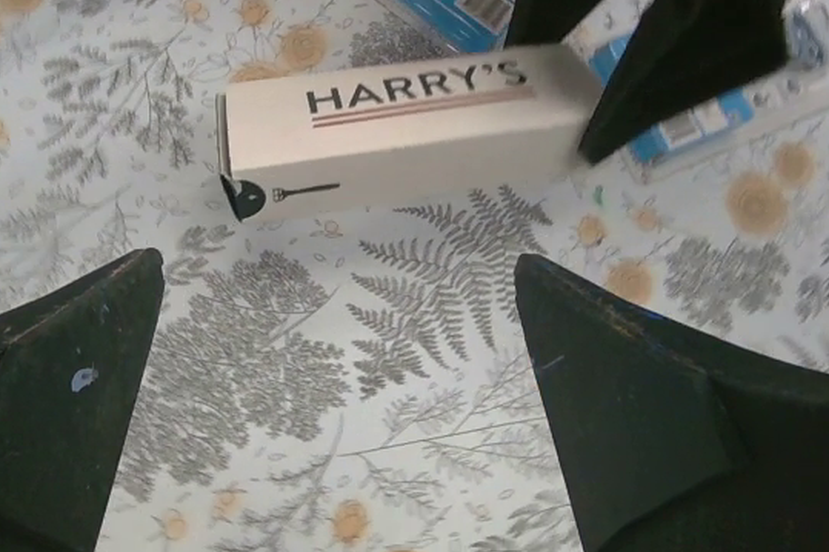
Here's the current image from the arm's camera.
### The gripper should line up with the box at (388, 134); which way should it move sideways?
right

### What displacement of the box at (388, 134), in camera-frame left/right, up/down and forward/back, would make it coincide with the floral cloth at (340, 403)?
left 1.9 cm / down 14.1 cm / forward 9.8 cm

